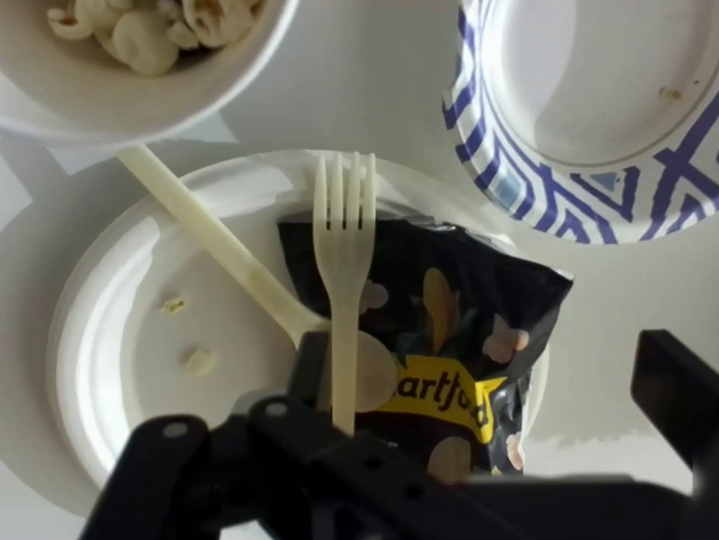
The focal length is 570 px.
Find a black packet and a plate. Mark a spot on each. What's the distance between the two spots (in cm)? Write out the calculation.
Black packet: pixel (461, 300), depth ≈ 22.3 cm
Plate: pixel (626, 106), depth ≈ 24.0 cm
Gap in the image plane ≈ 10.9 cm
Depth gap = 24.0 − 22.3 = 1.7 cm
Distance = √(gap in the image plane² + depth gap²) = √(10.9² + 1.7²) = 11.0 cm
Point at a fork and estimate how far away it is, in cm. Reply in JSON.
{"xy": [343, 205], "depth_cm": 22.5}
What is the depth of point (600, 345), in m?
0.295
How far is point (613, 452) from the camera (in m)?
0.331
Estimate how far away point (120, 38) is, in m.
0.141
